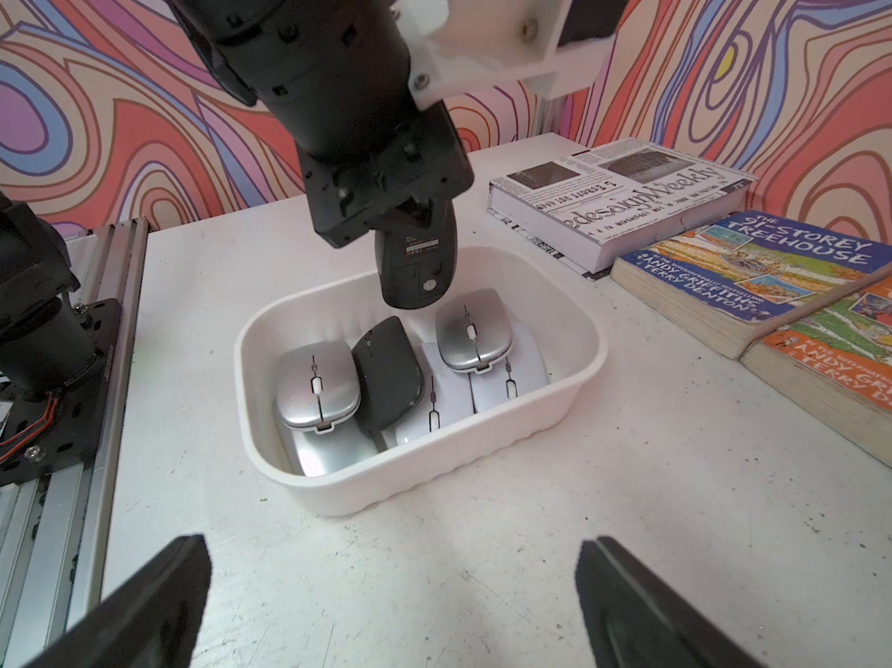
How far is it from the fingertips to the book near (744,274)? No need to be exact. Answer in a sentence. Distance is 42 cm.
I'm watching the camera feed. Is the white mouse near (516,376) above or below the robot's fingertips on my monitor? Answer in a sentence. The white mouse near (516,376) appears above the robot's fingertips in the shot.
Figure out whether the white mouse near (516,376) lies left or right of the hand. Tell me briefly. Right, as far as I can tell.
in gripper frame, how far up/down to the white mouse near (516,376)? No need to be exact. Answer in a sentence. It's 6 cm down in the gripper's frame.
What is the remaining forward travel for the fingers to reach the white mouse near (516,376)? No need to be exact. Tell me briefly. Around 19 cm forward.
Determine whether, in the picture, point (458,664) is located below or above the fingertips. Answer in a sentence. Point (458,664) appears below the fingertips in the picture.
